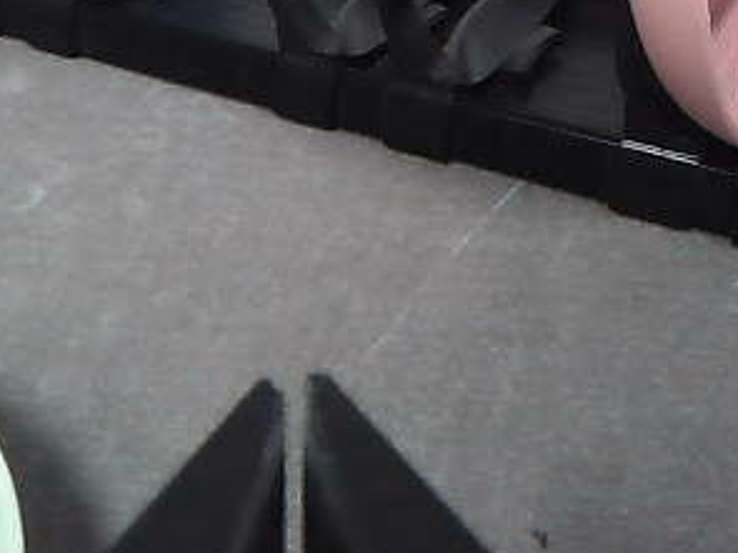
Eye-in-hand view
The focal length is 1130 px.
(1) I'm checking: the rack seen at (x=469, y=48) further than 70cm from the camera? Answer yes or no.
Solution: no
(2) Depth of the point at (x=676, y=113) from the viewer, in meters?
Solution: About 0.334m from the camera.
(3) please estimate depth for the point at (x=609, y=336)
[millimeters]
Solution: Around 305mm.
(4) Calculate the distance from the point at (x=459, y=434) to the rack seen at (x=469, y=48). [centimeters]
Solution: About 15.0cm, straight-line.
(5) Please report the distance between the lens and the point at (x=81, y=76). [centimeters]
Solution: The camera is 42.2cm from the point at (x=81, y=76).
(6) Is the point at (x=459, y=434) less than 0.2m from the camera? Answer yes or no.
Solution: no
